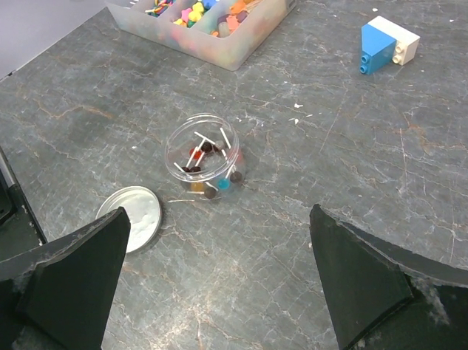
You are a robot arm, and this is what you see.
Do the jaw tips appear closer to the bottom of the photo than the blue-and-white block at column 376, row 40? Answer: Yes.
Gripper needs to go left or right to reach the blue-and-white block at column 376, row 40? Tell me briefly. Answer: My answer: right.
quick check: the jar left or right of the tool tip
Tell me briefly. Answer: Hmm, left.
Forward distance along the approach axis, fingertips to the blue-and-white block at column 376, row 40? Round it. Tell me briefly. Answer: 0.29 m in the pointing direction.
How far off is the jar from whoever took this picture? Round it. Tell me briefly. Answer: 0.35 m.
